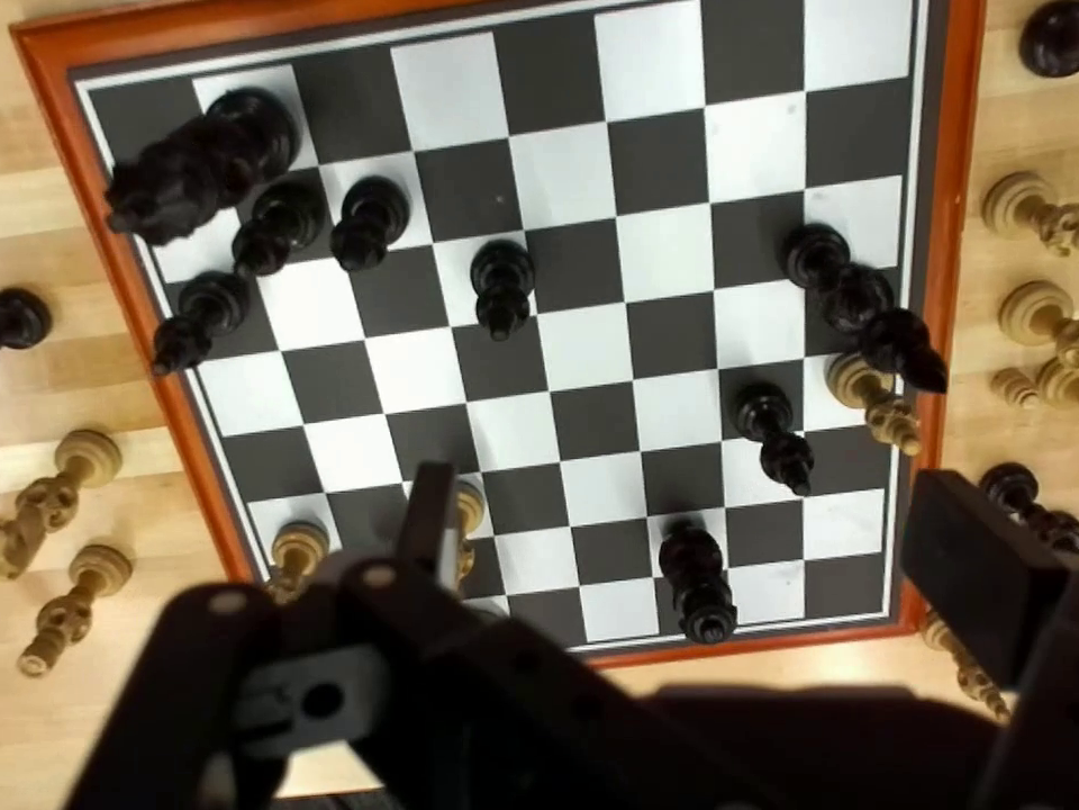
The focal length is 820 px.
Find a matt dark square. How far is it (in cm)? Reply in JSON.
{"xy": [655, 144], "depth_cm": 33.6}
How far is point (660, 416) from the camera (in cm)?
39.5
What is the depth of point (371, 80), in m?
0.323
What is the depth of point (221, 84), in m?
0.324
